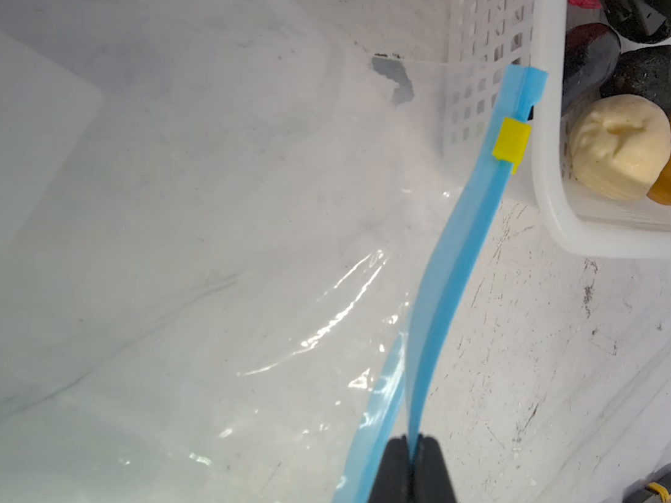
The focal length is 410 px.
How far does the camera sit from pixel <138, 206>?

about 0.185 meters

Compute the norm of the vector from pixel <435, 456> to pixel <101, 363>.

about 0.148 meters

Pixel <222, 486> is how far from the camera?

about 0.210 meters

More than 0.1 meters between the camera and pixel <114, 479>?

yes

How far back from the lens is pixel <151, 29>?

about 0.180 meters

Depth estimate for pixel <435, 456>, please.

about 0.086 meters

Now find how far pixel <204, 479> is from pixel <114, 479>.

about 0.035 meters

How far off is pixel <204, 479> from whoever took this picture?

about 0.206 meters

